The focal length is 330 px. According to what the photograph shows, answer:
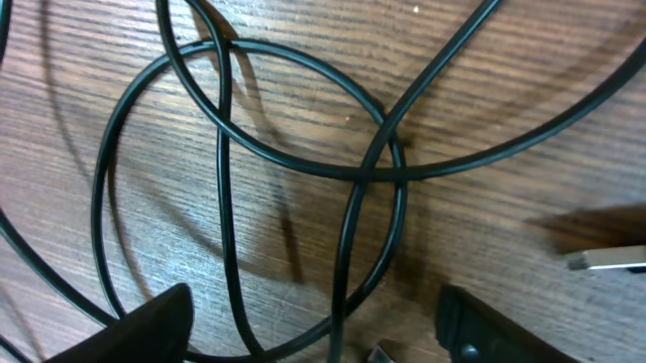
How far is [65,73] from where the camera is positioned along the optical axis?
116mm

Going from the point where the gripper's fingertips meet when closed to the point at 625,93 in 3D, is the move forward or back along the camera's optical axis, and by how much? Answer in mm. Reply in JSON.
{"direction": "back", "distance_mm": 17}

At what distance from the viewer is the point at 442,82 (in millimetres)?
87

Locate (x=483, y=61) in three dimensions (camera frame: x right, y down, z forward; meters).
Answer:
(0.042, -0.031, 0.084)

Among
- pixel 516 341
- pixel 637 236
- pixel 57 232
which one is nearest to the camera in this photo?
pixel 516 341

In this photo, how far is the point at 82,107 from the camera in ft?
0.386

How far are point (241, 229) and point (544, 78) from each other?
0.320 feet

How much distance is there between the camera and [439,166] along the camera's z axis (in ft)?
0.281

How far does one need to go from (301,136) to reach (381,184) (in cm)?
2.8

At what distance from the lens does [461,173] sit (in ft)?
0.296

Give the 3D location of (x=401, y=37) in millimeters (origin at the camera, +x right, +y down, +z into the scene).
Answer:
(22, -38, 87)

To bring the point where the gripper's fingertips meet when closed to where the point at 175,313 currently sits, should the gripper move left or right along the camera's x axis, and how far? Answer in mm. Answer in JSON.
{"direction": "left", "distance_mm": 36}

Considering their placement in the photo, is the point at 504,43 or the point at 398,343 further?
the point at 398,343

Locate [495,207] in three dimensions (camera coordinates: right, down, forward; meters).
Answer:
(0.048, 0.007, 0.090)

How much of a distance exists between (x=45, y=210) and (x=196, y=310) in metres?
0.075

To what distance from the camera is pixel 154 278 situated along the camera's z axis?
4.91 inches

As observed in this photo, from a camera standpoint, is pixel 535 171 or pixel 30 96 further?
pixel 30 96

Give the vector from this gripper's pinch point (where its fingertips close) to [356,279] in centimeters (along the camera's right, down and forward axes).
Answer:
(1.2, -0.3, 0.9)

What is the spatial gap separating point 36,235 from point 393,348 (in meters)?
0.149

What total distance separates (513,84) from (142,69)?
11.2 centimetres

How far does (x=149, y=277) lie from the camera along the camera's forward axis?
125 millimetres

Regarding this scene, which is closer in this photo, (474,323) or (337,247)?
(474,323)

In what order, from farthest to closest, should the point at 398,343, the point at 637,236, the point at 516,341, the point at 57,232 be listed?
the point at 57,232
the point at 398,343
the point at 637,236
the point at 516,341

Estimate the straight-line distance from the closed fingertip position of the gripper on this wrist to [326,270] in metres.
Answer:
0.013

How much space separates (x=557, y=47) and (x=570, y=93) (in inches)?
0.46

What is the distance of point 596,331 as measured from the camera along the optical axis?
9.0cm

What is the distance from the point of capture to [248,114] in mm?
102
